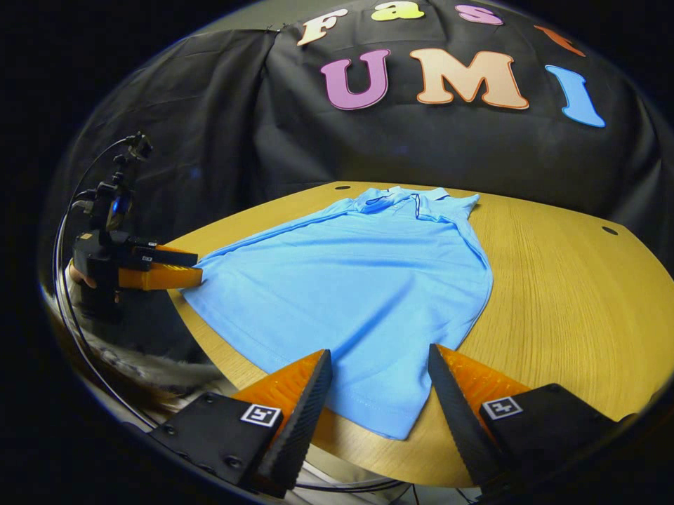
Operator: Is the camera more than 10 centimetres away from the point at (489, 324)? Reply YES or NO.
Robot: YES
Operator: Is the camera more than 50 centimetres away from the point at (406, 296)? Reply YES or NO.
Robot: NO
Operator: Is the camera more than 24 centimetres away from the point at (524, 218)? Reply YES or NO.
Robot: YES
Operator: Is the camera more than 50 centimetres away from the point at (266, 106)? Reply YES or NO.
Robot: YES
Operator: Is the camera more than 24 centimetres away from the point at (518, 137)? Reply YES or NO.
Robot: YES
Operator: Is the camera more than 32 centimetres away from the point at (297, 198)? Reply YES or NO.
Robot: YES
Operator: Determine whether the point at (439, 316) is positioned at a distance of less than 40 centimetres from the camera. Reply YES or NO.
Robot: YES
Operator: How far off is the point at (406, 296) from the point at (489, 324)? Round it. Write numbers in words.
Robot: nine centimetres
